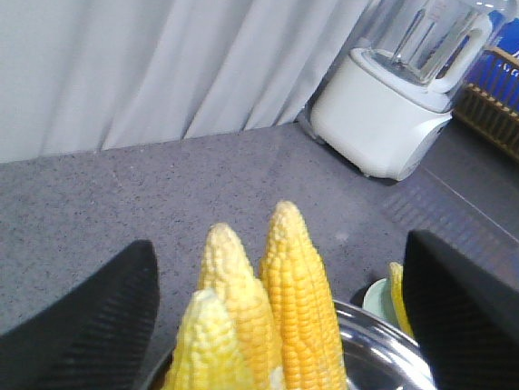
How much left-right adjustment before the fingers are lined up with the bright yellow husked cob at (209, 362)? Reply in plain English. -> The lateral offset of the bright yellow husked cob at (209, 362) from the gripper fingertips is 25 mm to the left.
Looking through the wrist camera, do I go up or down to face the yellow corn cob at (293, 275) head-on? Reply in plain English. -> The gripper, to aim squarely at the yellow corn cob at (293, 275), must move in the image down.
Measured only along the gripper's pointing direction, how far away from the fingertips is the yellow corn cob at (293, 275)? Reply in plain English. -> The axial distance from the jaws to the yellow corn cob at (293, 275) is 99 mm.
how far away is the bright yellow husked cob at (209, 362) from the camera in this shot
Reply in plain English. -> The camera is separated from the bright yellow husked cob at (209, 362) by 165 mm.
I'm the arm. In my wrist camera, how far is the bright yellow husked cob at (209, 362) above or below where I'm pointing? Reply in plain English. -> Aligning the fingers with the bright yellow husked cob at (209, 362), as seen in the wrist camera, takes a vertical move of 60 mm down.
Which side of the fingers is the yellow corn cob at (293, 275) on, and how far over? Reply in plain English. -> The side offset from the fingertips to the yellow corn cob at (293, 275) works out to 9 mm to the right.
